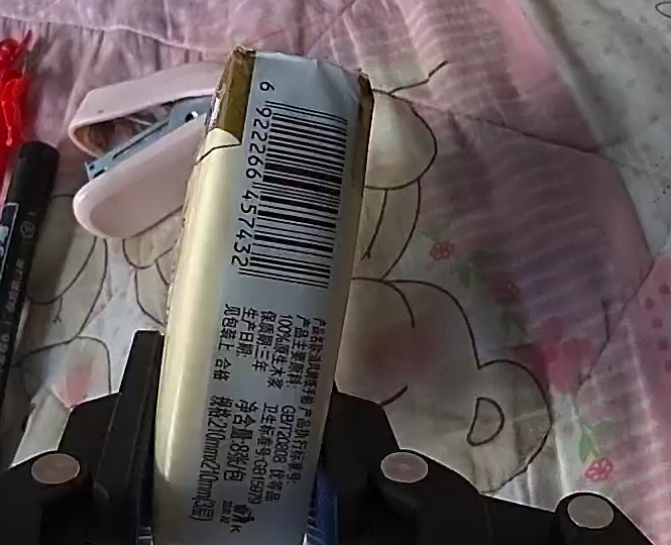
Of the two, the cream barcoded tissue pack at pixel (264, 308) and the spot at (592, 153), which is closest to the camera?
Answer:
Weighing the cream barcoded tissue pack at pixel (264, 308) against the spot at (592, 153) for camera distance, the nearer is the cream barcoded tissue pack at pixel (264, 308).
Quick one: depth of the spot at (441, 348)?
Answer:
From the viewpoint of this photo, the spot at (441, 348) is 14.6 cm away.
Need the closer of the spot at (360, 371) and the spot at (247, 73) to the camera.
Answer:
In this photo, of the spot at (360, 371) and the spot at (247, 73), the one closer to the camera is the spot at (247, 73).
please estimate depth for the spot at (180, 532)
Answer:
In camera coordinates, the spot at (180, 532) has a depth of 8.1 cm.
